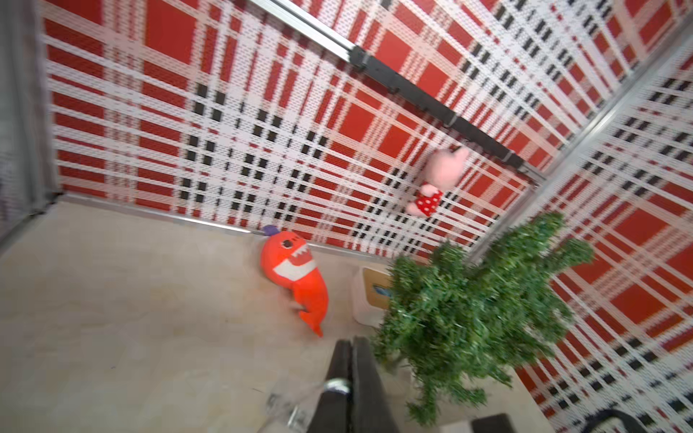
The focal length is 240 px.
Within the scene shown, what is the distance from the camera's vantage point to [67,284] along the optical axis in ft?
1.200

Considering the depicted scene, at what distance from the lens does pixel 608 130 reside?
0.719 metres

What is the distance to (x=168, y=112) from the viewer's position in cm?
46.3

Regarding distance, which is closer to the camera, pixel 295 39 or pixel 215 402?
pixel 215 402

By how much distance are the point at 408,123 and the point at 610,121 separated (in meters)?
0.625

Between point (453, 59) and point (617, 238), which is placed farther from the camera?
point (617, 238)

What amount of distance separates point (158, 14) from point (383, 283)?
656mm

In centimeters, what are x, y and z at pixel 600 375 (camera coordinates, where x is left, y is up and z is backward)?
(-64.3, -38.9, -62.5)

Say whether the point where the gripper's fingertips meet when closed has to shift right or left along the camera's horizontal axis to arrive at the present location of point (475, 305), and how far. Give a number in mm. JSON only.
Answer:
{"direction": "right", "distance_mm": 173}

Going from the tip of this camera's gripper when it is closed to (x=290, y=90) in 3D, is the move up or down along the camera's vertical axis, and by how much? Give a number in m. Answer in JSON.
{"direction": "up", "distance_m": 0.285}

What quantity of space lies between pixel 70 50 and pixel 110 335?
412 millimetres

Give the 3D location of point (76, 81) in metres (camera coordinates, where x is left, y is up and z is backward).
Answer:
(0.452, 0.205, -0.401)

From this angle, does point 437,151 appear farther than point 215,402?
Yes

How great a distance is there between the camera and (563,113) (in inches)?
27.20

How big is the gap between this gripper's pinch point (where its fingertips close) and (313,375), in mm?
412

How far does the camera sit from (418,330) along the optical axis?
0.336 m

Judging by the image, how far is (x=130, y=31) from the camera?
1.258 ft

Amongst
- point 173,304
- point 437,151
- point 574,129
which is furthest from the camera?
point 574,129

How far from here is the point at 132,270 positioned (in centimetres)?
42.4

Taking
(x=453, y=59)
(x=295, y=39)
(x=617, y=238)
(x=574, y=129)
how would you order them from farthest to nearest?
(x=574, y=129)
(x=617, y=238)
(x=453, y=59)
(x=295, y=39)

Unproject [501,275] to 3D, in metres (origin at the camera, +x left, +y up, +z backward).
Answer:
(-0.209, -0.080, -0.337)

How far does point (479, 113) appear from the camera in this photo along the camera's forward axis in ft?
2.058

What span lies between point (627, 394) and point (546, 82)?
73.9 cm

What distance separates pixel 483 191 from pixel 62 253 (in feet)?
3.303

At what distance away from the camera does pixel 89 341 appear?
0.330m

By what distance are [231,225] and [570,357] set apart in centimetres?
99.1

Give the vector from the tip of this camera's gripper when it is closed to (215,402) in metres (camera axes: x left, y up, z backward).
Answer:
(0.192, -0.200, -0.250)
